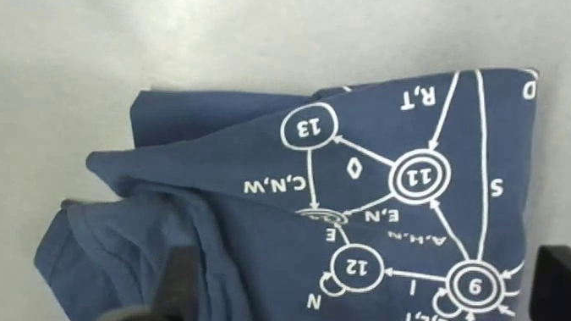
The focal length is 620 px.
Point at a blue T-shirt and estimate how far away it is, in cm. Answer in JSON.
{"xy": [343, 195], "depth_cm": 30.4}
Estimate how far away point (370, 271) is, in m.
0.326
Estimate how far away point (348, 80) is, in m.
0.329
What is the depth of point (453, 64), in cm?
31.3
